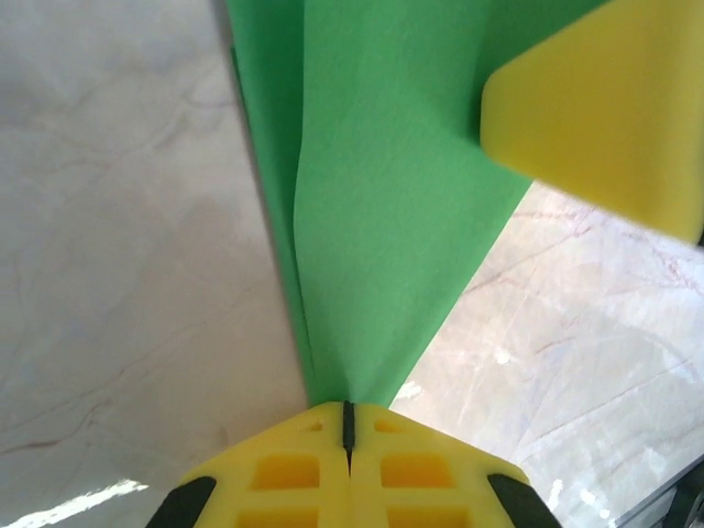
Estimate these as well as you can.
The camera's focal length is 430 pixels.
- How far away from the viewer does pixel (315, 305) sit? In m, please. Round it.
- Roughly 0.08 meters from the viewpoint.
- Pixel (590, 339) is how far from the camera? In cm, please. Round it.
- 14 centimeters from the camera.
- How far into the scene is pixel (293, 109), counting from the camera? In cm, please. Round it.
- 6 centimeters.
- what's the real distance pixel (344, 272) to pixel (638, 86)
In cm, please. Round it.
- It comes to 5 centimeters.
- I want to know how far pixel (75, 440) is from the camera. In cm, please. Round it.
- Close to 7 centimeters.
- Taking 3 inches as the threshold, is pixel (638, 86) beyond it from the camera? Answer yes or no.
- No
